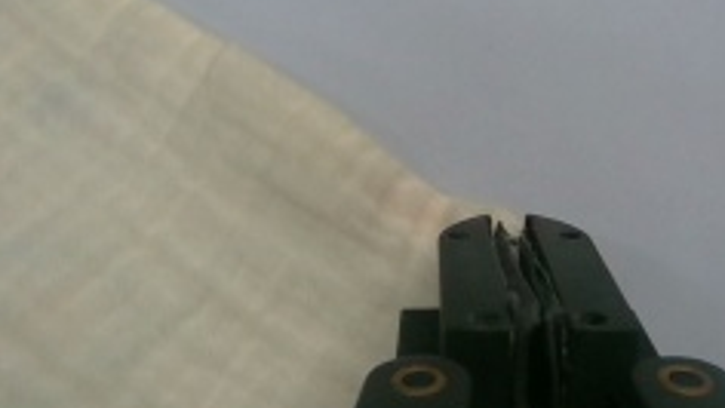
| the point at (x=591, y=406) observed depth | 7.3 cm. |
| the point at (x=582, y=65) observed depth | 14.4 cm. |
| the point at (x=695, y=1) observed depth | 15.2 cm. |
| the point at (x=367, y=188) observed depth | 10.9 cm. |
